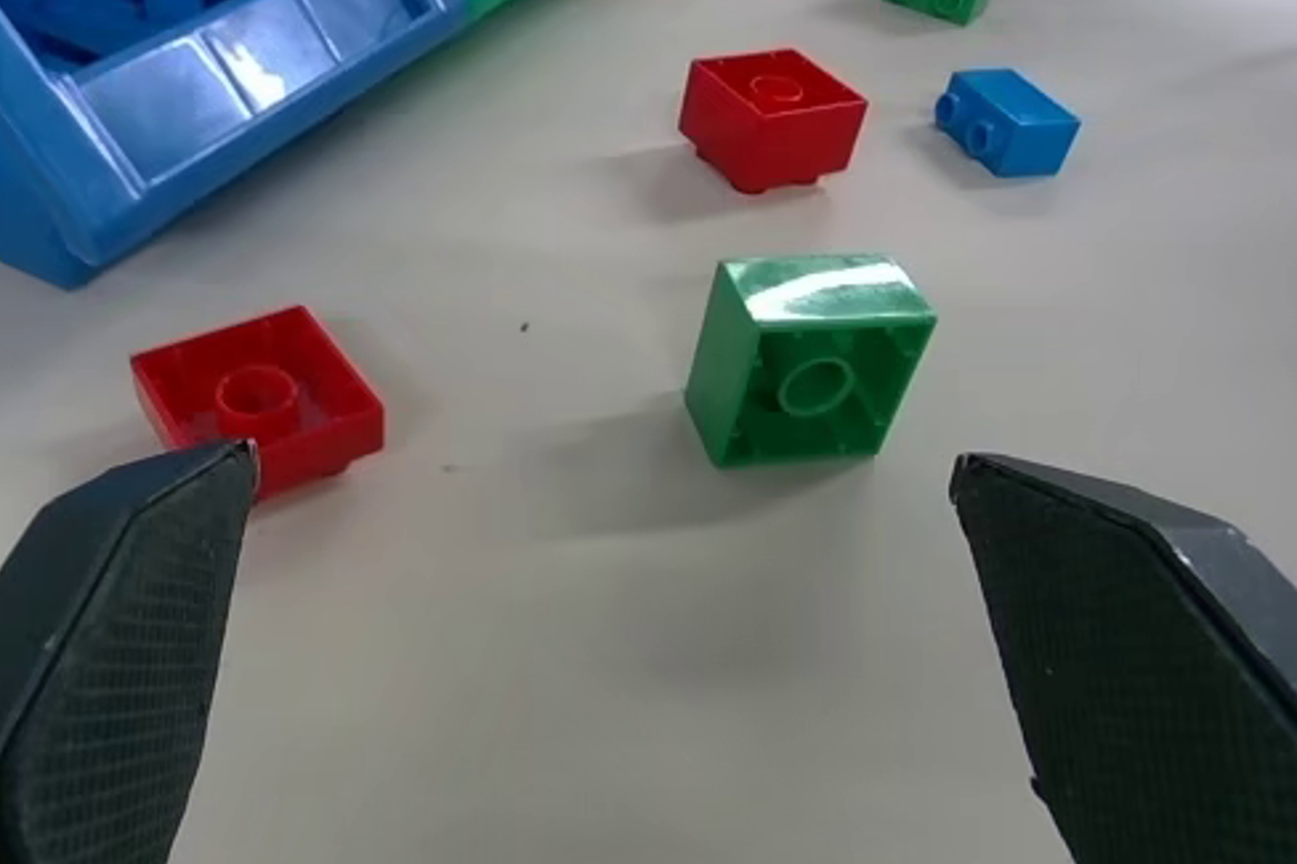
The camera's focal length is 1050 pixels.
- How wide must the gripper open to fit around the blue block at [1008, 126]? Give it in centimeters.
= 3.7
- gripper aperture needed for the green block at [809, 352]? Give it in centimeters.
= 3.7
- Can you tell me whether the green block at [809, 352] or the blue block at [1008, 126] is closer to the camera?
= green block
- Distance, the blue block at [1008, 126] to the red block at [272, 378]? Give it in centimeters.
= 20.3
